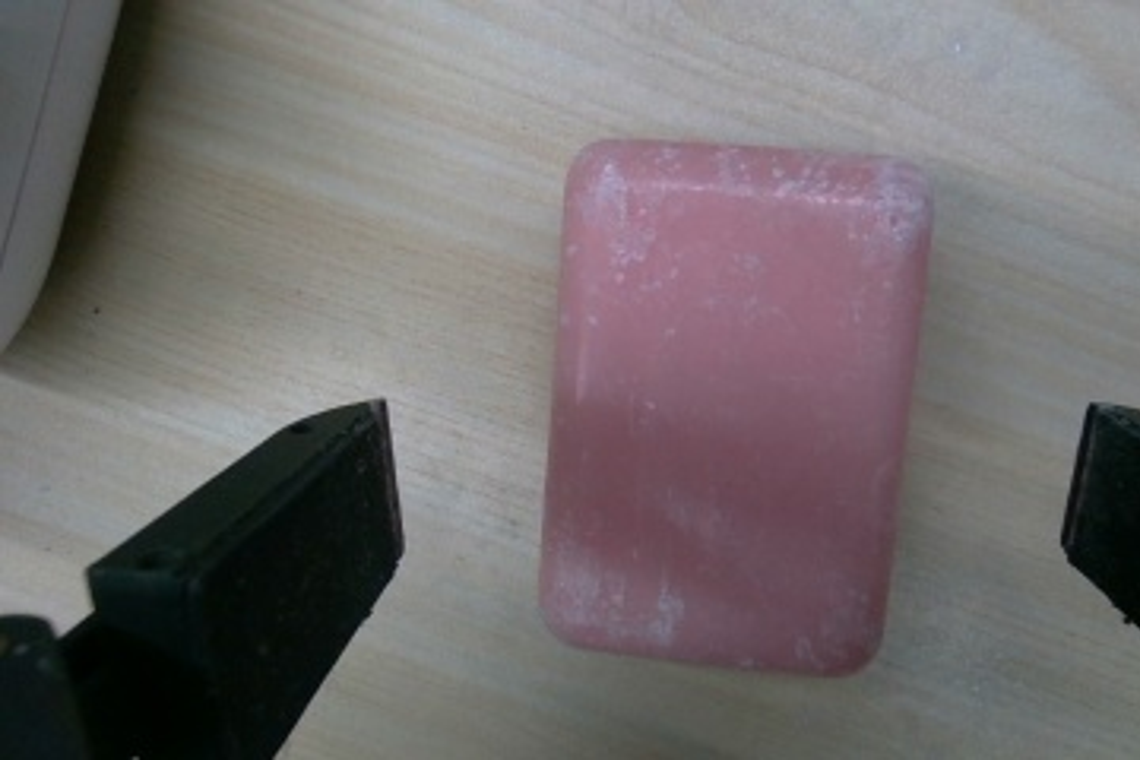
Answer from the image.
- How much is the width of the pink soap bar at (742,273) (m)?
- I'd estimate 0.050 m.
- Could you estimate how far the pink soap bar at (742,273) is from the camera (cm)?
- 9.5 cm.
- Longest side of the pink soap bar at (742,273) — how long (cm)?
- 7.4 cm.
